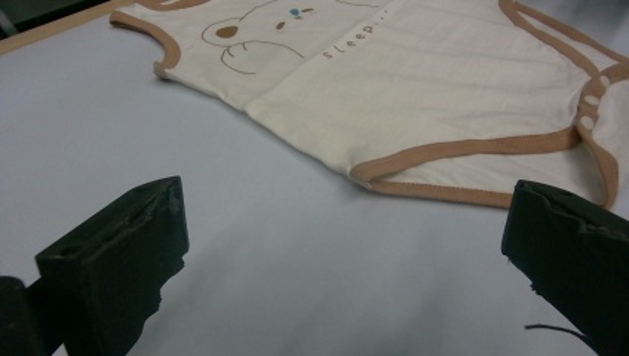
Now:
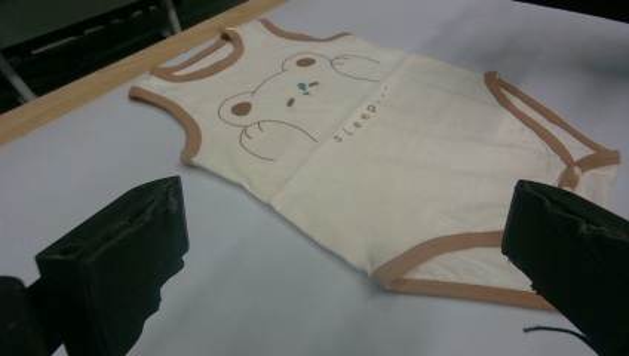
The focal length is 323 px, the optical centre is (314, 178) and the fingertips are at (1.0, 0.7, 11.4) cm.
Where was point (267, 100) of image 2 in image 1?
[256, 24]
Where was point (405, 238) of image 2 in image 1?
[394, 142]
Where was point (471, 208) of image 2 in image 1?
[474, 117]
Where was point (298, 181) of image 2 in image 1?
[278, 91]
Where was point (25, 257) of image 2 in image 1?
out of view
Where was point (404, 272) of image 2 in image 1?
[390, 174]
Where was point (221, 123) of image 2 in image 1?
[204, 44]
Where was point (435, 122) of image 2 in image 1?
[439, 40]
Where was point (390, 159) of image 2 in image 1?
[385, 72]
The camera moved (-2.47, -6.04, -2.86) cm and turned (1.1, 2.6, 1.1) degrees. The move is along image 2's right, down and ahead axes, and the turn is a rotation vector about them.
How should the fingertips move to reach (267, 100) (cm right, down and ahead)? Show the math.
Match in image 1: (256, 24)
Lens distortion: small
With the camera's turn undone = (256, 24) rotated by (-1.1, -2.6, -1.1) degrees = (238, 31)
Disparity in y = 31 - 100 = -69 px
Pixels from centre = 31 - 178 = -147 px
Depth = (focal length * move down - pixels from centre * move ahead) / disparity = (323 * (-6.04) - (-147) * (-2.86)) / (-69) = (-1950.92 - 420.42) / (-69) = -2371.34 / (-69) = 34.4 cm
Right of the camera = (x - centre x) * depth / focal length = (267 - 314) * 34.4 / 323 = -5.0 cm
Down from the camera = (y - centre y) * depth / focal length = (100 - 178) * 34.4 / 323 = -8.3 cm
Offset = (right, down, depth) - fingertips = (-5.0, -8.3, 34.4) - (1.0, 0.7, 11.4) = (-6.0, -9.0, 23.0) cm
Between the fingers? no
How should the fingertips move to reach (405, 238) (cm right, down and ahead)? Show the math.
Match in image 1: (394, 142)
Lens distortion: small
With the camera's turn undone = (394, 142) rotated by (-1.1, -2.6, -1.1) degrees = (378, 147)
Disparity in y = 147 - 238 = -91 px
Pixels from centre = 147 - 178 = -31 px
Depth = (focal length * move down - pixels from centre * move ahead) / disparity = (323 * (-6.04) - (-31) * (-2.86)) / (-91) = (-1950.92 - 88.66) / (-91) = -2039.58 / (-91) = 22.4 cm
Right of the camera = (x - centre x) * depth / focal length = (405 - 314) * 22.4 / 323 = 6.3 cm
Down from the camera = (y - centre y) * depth / focal length = (238 - 178) * 22.4 / 323 = 4.2 cm
Offset = (right, down, depth) - fingertips = (6.3, 4.2, 22.4) - (1.0, 0.7, 11.4) = (5.3, 3.5, 11.0) cm
Between the fingers? no
